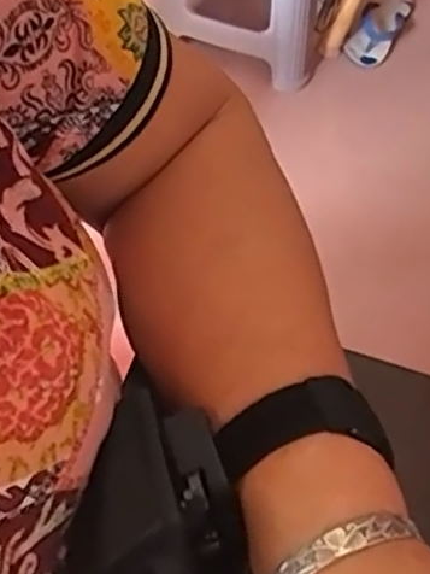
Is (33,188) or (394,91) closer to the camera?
(33,188)

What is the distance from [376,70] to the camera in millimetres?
1542

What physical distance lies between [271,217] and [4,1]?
0.448 feet

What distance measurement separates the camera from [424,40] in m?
1.610

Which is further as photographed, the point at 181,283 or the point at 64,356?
the point at 181,283

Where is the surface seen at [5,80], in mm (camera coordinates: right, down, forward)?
(-69, -68, 256)

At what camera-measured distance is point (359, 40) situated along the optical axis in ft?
5.058

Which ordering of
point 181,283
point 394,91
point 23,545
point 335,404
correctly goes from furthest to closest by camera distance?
point 394,91, point 181,283, point 335,404, point 23,545

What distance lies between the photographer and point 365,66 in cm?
153.3

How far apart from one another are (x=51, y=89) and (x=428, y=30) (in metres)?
1.519

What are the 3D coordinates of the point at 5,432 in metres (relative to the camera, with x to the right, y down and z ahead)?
(-0.060, 0.041, 0.235)

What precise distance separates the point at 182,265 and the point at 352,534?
4.66 inches

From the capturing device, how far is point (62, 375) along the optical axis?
253 millimetres

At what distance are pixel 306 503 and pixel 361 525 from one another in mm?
17

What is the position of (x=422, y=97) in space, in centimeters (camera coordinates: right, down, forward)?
(40.6, -37.1, 152.4)

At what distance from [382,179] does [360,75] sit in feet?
0.739

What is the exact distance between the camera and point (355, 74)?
153.7cm

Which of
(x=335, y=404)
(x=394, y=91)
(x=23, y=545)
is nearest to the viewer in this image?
(x=23, y=545)

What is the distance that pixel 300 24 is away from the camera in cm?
138.2

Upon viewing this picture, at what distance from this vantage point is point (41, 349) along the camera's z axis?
0.245m

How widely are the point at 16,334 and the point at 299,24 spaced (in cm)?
125.5

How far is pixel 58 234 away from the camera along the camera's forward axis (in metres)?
0.282

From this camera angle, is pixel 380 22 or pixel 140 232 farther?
pixel 380 22
